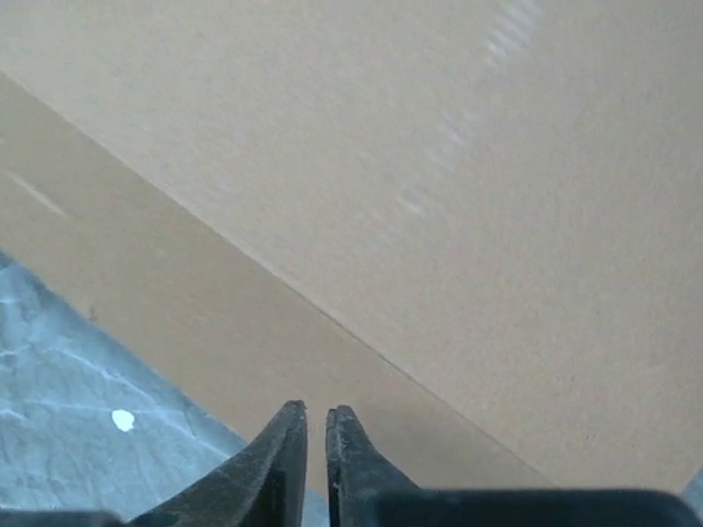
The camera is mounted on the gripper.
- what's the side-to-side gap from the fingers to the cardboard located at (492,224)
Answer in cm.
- 4.7cm right
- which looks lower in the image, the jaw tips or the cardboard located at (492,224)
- The jaw tips
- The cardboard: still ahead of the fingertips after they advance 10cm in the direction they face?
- Nope
